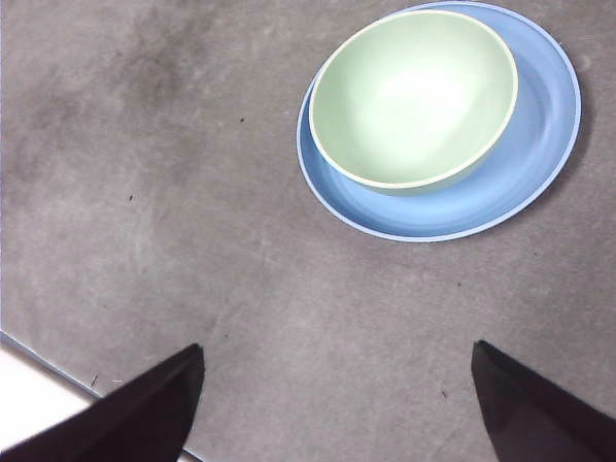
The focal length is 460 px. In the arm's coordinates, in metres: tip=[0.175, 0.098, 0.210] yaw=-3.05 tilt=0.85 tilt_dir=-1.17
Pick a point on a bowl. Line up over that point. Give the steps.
Bowl: at (412, 98)
Where the gripper would land: (437, 416)
Error right in the image ≈ 0.001 m
Error up in the image ≈ 0.237 m
Image right, in the arm's axes = (cos(yaw), sin(yaw)) = (cos(-3.05), sin(-3.05)) = (-0.996, -0.091)
Image up, in the arm's axes = (-sin(yaw), cos(yaw)) = (0.091, -0.996)
Move = error right · image right + error up · image up = 0.001 · (-0.996, -0.091) + 0.237 · (0.091, -0.996) = (0.021, -0.236) m
New position = tip + move = (0.175, 0.098) + (0.021, -0.236) = (0.196, -0.138) m
Length of the move = √(0.021² + (-0.236)²) = 0.237 m
Already lined up (within 0.02 m)? 0.237 ≥ 0.02, so no
